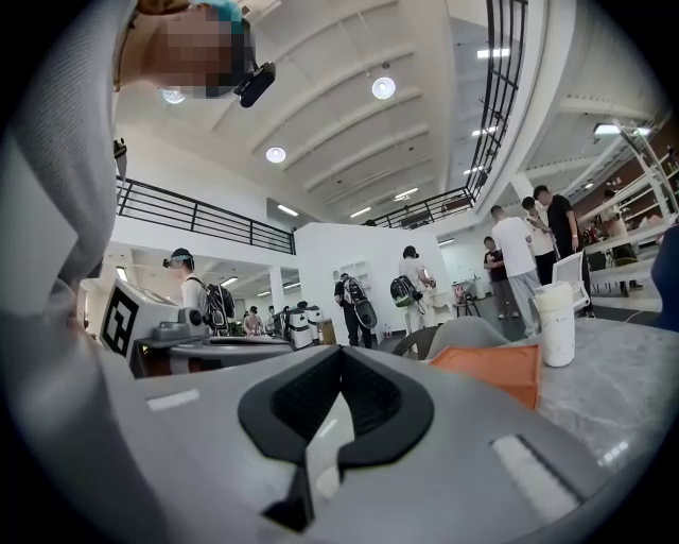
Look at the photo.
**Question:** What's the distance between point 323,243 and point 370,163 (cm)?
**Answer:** 399.0

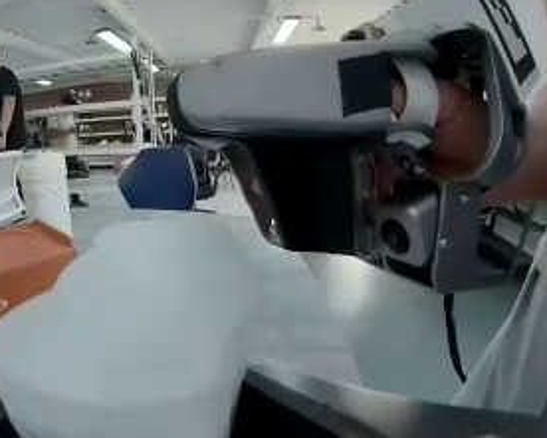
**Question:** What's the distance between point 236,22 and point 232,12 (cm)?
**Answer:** 39.7

